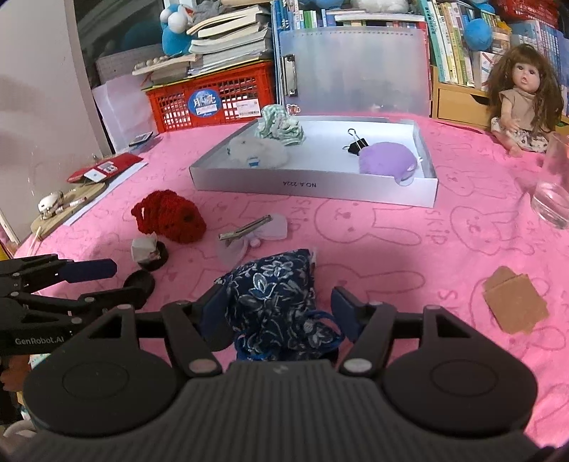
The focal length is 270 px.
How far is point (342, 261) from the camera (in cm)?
21.5
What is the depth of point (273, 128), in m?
0.420
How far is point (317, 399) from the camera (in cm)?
4.5
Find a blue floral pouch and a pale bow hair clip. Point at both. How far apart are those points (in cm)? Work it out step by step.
Blue floral pouch: at (273, 315), depth ≈ 13.1 cm
Pale bow hair clip: at (234, 244), depth ≈ 24.2 cm
Offset in the image plane ≈ 4.9 cm
Depth offset = 24.2 - 13.1 = 11.1 cm
Straight-line distance = √(offset in the image plane² + depth offset²) = √(4.9² + 11.1²) = 12.1 cm
